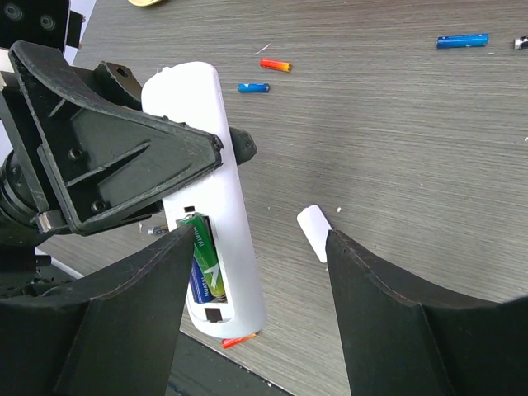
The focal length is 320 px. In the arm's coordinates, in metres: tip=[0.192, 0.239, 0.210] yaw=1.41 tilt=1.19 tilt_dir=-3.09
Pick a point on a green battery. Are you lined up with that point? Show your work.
Green battery: pixel (206, 256)
Spot straight below the gripper: (354, 262)
Gap right in the image ≈ -0.026 m
Gap up in the image ≈ -0.008 m
Image right, in the arm's axes = (cos(yaw), sin(yaw)) = (cos(1.41), sin(1.41)) = (0.160, 0.987)
Image up, in the arm's axes = (-sin(yaw), cos(yaw)) = (-0.987, 0.160)
Move = gap right × image right + gap up × image up = -0.026 × (0.160, 0.987) + (-0.008) × (-0.987, 0.160) = (0.004, -0.027) m
New position = tip + move = (0.192, 0.239) + (0.004, -0.027) = (0.196, 0.212) m
Length of the move = √(0.004² + (-0.027)²) = 0.027 m
Lined up (within 0.02 m)? 0.027 ≥ 0.02, so no
